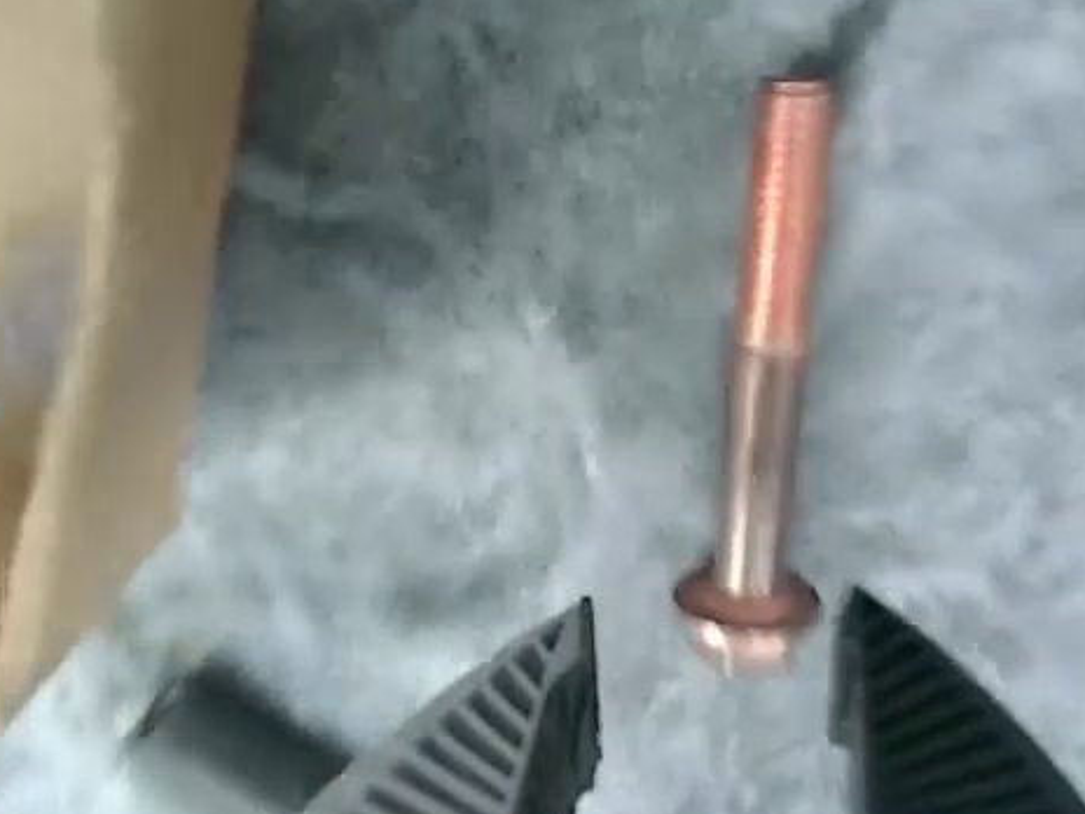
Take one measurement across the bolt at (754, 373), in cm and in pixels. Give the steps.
Actual size ≈ 7.5 cm
Opposite edges: (744, 668), (764, 88)
Size in the image = √((764 − 744)² + (668 − 88)²) = 580 px
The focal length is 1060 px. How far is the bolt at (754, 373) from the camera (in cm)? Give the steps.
Depth = focal length × actual size / size in the image = 1060 × 7.5 / 580 = 13.7 cm
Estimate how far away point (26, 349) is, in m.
0.13
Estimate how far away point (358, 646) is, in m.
0.16
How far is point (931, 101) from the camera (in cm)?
12.2
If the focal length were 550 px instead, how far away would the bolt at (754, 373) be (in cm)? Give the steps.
Depth = focal length × actual size / size in the image = 550 × 7.5 / 580 = 7.1 cm
